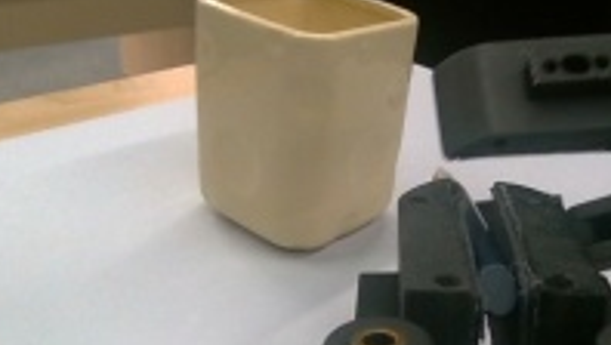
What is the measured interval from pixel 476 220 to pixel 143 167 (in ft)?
1.054

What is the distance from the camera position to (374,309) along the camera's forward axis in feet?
0.295

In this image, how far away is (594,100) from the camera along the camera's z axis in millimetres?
137

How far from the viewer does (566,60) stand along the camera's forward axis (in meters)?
0.138

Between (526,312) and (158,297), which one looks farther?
(158,297)

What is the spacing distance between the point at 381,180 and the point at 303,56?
0.086 metres

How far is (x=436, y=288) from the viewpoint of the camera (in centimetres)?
8.0

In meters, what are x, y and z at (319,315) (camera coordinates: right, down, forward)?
(0.007, 0.064, 0.295)

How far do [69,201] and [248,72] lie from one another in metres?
0.132

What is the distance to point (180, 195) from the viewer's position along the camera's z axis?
14.96 inches

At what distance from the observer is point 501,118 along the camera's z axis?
0.136 m

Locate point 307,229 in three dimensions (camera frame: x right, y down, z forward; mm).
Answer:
(2, 28, 324)

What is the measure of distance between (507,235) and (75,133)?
1.274 feet

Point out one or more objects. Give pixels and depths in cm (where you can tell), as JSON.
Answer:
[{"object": "brush", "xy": [495, 284]}, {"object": "cup", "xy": [300, 115], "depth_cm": 29.6}]

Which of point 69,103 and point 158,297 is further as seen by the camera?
point 69,103

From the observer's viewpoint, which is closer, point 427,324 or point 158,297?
point 427,324

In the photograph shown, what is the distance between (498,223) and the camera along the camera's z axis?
99mm

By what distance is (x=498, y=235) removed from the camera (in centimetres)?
9.7
